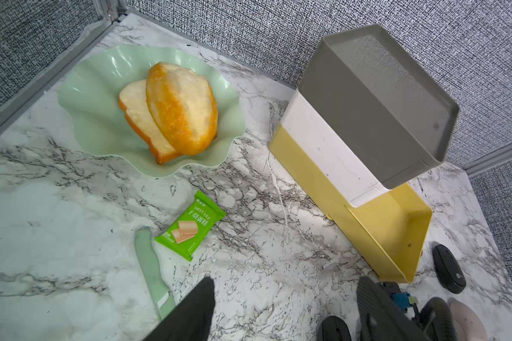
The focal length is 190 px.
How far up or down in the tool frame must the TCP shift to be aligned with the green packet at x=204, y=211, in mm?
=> Down by 87 mm.
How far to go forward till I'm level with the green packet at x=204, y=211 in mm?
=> Approx. 169 mm.
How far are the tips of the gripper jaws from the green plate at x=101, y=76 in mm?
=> Approx. 361 mm.
